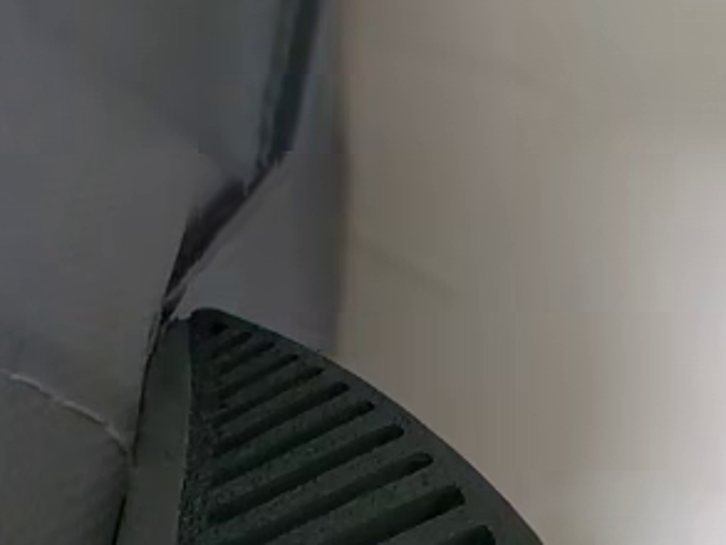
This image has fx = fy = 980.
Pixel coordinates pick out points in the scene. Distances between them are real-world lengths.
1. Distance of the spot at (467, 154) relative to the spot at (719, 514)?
The Euclidean distance from the spot at (719, 514) to the spot at (467, 154) measures 3.8 inches.
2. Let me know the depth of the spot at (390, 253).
In this image, the depth of the spot at (390, 253) is roughly 9.6 inches.
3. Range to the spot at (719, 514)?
The image puts the spot at (719, 514) at a depth of 7.4 inches.
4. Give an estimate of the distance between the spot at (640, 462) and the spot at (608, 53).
The 3D distance between the spot at (640, 462) and the spot at (608, 53) comes to 3.4 inches.
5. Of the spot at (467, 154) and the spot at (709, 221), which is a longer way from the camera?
Of the spot at (467, 154) and the spot at (709, 221), the one farther from the camera is the spot at (467, 154).
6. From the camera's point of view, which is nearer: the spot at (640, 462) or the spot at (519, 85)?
Between the spot at (640, 462) and the spot at (519, 85), the one closer to the camera is the spot at (640, 462).
